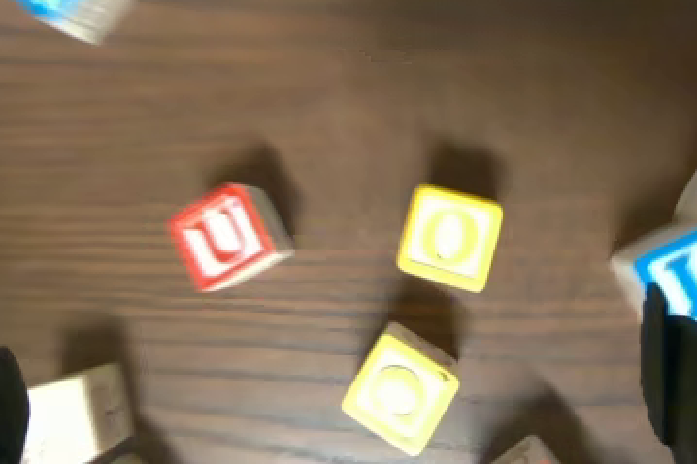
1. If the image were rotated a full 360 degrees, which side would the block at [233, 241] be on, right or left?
left
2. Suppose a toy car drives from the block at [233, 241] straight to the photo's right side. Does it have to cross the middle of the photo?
yes
